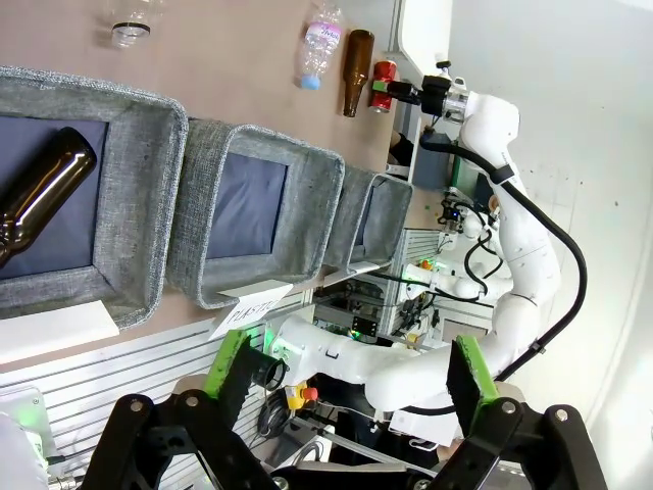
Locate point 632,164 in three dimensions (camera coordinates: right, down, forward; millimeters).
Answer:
(3128, -877, 2793)

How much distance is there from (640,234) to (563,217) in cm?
93.6

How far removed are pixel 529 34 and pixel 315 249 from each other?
345.8cm

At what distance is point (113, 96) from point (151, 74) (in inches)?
5.41

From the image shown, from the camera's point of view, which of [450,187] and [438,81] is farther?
[450,187]

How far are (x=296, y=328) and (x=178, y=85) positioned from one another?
71.1cm

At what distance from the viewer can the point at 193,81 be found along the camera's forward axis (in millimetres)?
423

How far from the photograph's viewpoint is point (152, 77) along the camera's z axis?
14.55 inches

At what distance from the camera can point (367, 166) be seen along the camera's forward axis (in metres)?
0.931

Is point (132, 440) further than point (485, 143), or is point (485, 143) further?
point (485, 143)

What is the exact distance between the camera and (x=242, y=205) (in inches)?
21.89

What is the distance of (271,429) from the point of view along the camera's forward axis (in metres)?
1.027

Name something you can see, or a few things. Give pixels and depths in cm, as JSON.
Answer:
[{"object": "red can", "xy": [383, 70], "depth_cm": 82.8}]

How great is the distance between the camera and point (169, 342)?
671mm

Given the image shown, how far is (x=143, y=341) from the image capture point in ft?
2.011

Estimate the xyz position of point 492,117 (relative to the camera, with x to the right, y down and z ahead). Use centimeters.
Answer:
(34.5, -27.6, 68.5)

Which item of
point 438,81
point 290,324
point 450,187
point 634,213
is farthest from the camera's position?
point 634,213

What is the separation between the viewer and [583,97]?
290.2cm
